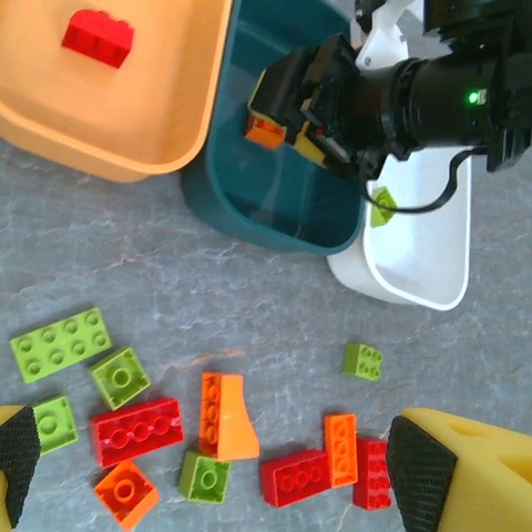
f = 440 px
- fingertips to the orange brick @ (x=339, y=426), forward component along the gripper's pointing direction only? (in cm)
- Approximately 24.0 centimeters.
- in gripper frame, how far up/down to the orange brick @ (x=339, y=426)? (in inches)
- Move the gripper 9.7 inches down.
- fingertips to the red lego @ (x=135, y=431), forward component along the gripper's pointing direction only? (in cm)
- Approximately 16.0 centimeters.
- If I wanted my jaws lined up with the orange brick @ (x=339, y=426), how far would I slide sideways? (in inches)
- 4.8 inches to the right, approximately.
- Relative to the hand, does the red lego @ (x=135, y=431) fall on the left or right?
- Hmm, left.
